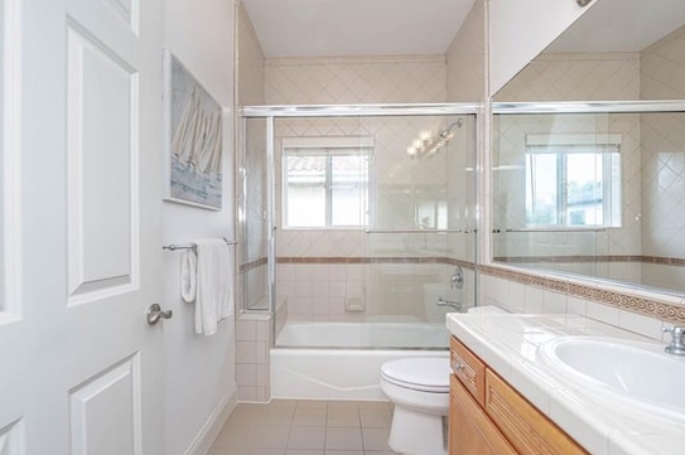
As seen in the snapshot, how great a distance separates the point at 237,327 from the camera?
2.20 m

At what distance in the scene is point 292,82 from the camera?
10.3 feet

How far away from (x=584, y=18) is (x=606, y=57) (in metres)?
0.23

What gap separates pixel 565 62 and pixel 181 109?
1665mm

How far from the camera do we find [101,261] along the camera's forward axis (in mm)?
759

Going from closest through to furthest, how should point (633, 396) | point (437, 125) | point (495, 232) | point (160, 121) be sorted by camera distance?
1. point (633, 396)
2. point (160, 121)
3. point (495, 232)
4. point (437, 125)

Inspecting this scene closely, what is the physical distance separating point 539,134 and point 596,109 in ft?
1.19

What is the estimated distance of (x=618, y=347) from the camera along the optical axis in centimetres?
95

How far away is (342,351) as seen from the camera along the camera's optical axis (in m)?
2.30

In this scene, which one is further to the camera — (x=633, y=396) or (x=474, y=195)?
(x=474, y=195)

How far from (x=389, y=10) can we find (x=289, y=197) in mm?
1689

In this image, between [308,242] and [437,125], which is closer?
[437,125]

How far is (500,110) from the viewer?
6.74 ft

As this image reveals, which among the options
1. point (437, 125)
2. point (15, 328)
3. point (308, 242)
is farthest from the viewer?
point (308, 242)

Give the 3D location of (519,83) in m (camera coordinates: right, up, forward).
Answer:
(0.94, 0.77, 1.84)

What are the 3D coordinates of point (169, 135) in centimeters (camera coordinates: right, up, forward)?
(-69, 36, 129)

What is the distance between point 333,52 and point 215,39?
1.41m

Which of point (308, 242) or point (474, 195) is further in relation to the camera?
point (308, 242)

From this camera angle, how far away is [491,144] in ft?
7.26

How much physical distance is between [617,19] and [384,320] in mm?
2164

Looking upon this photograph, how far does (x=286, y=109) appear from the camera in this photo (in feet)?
8.00

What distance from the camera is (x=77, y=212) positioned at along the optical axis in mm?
693

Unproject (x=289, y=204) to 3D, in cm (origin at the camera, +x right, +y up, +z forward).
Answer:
(-52, 21, 316)
